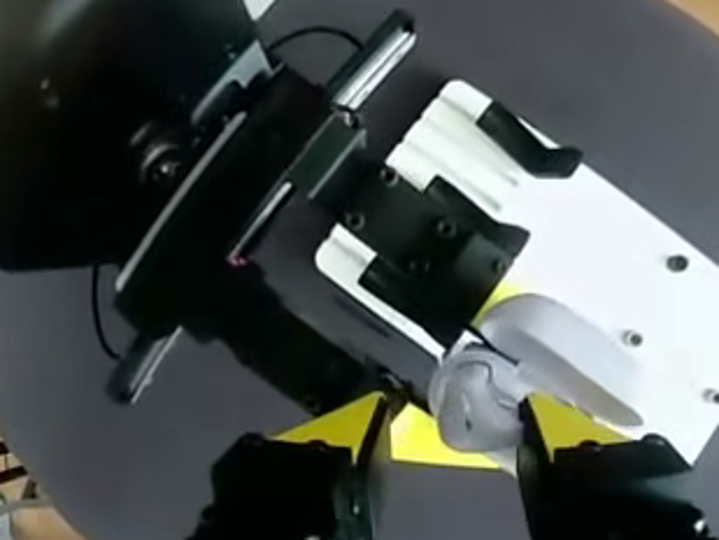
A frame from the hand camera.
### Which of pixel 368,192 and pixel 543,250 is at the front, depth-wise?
pixel 368,192

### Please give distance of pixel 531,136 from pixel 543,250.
7.3 cm

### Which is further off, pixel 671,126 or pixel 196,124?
pixel 671,126

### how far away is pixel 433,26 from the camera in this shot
32.4 cm

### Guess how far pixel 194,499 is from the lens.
32.6 cm

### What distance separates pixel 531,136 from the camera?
28.6 cm

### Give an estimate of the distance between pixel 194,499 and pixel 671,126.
44.6 cm

